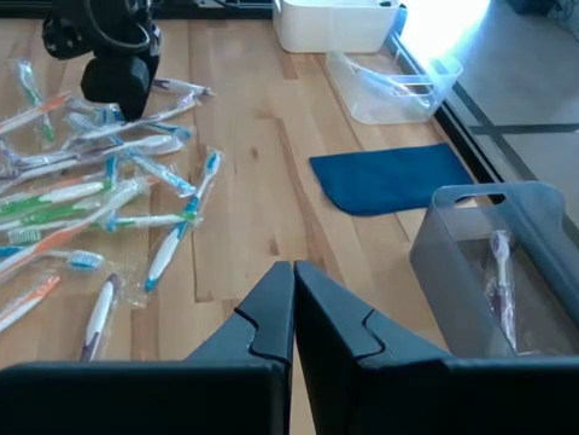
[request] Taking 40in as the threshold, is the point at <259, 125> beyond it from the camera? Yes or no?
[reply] no
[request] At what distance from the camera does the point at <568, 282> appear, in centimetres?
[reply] 38.6cm
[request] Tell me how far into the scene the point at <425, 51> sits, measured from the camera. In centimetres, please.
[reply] 66.8cm
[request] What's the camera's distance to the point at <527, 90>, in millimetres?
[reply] 2358mm
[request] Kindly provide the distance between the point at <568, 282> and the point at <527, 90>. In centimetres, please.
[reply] 240.4cm
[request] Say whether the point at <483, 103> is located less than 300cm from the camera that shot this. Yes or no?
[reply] yes
